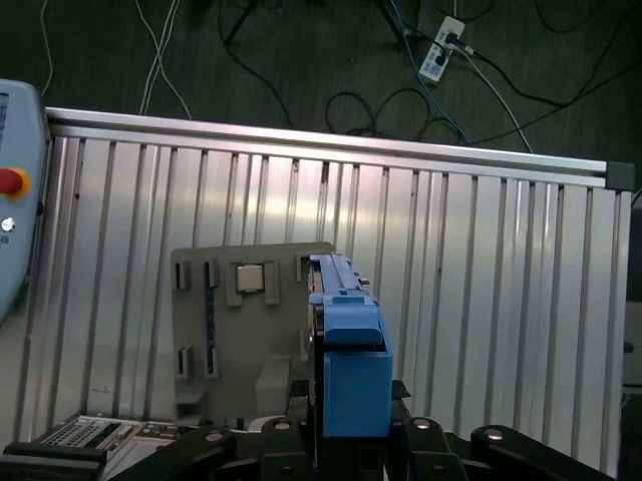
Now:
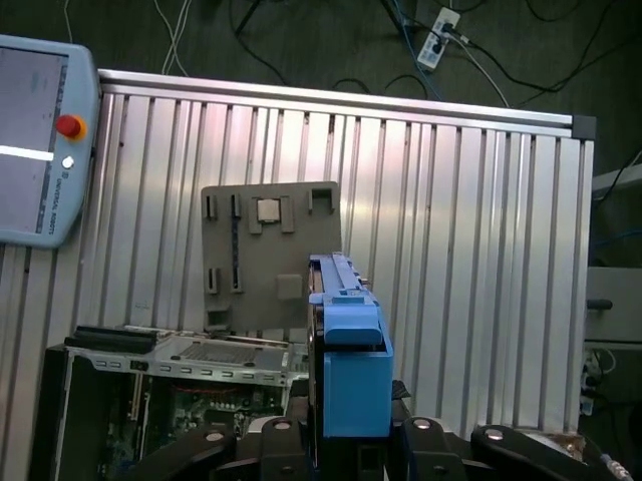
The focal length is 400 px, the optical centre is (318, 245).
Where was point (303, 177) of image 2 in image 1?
[291, 236]
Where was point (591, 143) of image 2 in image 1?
[628, 194]
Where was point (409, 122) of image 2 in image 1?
[417, 170]
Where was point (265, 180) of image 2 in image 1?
[247, 240]
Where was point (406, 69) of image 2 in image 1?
[408, 82]
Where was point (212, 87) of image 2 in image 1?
[183, 129]
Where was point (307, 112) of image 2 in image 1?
[296, 159]
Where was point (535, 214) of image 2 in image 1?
[562, 278]
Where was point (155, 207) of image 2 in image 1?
[117, 273]
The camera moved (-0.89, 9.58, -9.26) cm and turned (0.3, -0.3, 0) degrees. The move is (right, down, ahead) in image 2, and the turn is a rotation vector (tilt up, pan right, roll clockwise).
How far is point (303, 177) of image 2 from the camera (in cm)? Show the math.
Match in image 1: (291, 236)
Lens distortion: small
Without the rotation = (291, 236) rotated by (-0.3, 0.3, 0) degrees = (293, 238)
Parallax in y = 238 - 177 = 61 px
Pixels from centre = 238 - 245 = -7 px
Depth = (focal length * move down - pixels from centre * move ahead) / parallax = (400 * 9.58 - (-7) * (-9.26)) / 61 = (3832 - 64.82) / 61 = 3767.18 / 61 = 61.8 cm
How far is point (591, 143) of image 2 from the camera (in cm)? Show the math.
Match in image 1: (628, 194)
Lens distortion: small
Without the rotation = (628, 194) rotated by (-0.3, 0.3, 0) degrees = (631, 196)
Parallax in y = 196 - 143 = 53 px
Pixels from centre = 196 - 245 = -49 px
Depth = (focal length * move down - pixels from centre * move ahead) / parallax = (400 * 9.58 - (-49) * (-9.26)) / 53 = (3832 - 453.74) / 53 = 3378.26 / 53 = 63.7 cm
